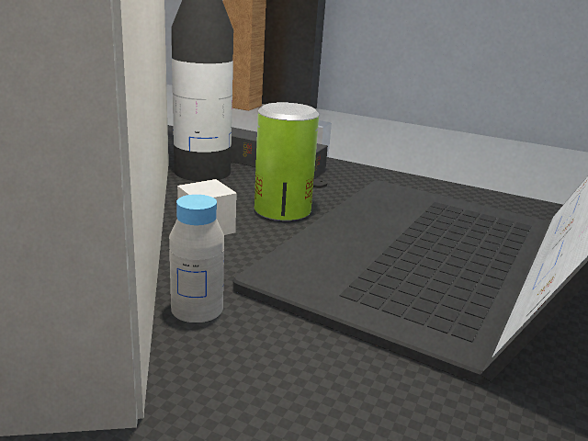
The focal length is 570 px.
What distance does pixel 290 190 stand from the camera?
620mm

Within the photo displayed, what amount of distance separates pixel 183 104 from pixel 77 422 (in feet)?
1.481

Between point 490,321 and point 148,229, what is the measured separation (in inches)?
10.92

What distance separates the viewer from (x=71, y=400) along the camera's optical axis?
331 millimetres

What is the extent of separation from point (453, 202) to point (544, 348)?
273mm

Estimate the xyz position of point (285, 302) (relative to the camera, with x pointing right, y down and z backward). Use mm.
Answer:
(-7, 68, -470)

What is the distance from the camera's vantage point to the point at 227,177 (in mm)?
760

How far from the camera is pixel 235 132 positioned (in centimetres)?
81.9

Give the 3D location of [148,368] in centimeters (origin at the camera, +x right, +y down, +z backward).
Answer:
(-10.2, 10.4, -39.7)

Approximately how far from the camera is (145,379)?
37.3 centimetres

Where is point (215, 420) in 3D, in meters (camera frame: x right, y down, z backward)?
(-0.049, 0.125, -0.357)

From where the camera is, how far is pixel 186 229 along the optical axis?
0.425 metres

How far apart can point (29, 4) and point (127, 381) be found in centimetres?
20.8

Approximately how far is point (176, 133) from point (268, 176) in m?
0.177

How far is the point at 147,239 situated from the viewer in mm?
399

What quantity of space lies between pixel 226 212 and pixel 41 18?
35.6 centimetres

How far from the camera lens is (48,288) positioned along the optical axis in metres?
0.299

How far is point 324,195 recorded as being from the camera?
72.4 centimetres
